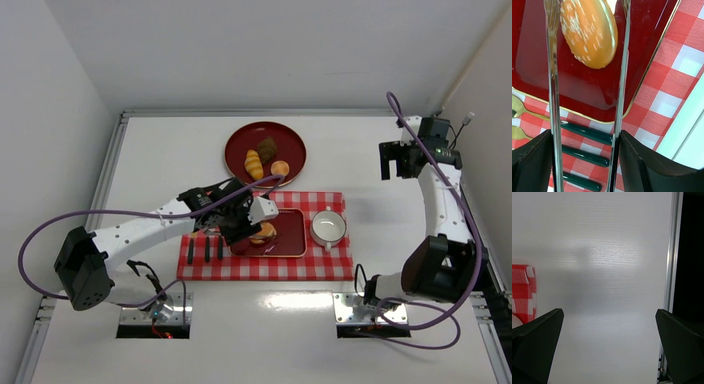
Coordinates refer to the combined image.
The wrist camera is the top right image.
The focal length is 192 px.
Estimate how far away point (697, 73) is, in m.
0.22
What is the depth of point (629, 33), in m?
0.21
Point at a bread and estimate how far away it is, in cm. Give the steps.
Pixel: (589, 29)
Edges: (562, 30), (617, 30)
Size in the image = 617 - 562 = 55 px
Real size ≈ 5.6 cm
Distance = focal length * real size / size in the image = 192 * 5.6 / 55 = 19.5 cm
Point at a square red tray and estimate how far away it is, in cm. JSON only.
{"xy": [533, 56], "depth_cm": 23.4}
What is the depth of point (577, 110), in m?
0.24
